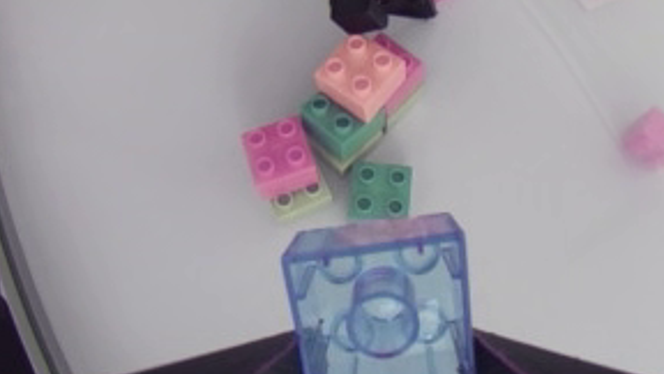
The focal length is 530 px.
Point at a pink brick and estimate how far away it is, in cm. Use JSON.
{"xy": [282, 160], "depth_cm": 25.1}
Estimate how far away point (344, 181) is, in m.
0.295
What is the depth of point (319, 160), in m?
0.297
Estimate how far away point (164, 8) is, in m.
0.316
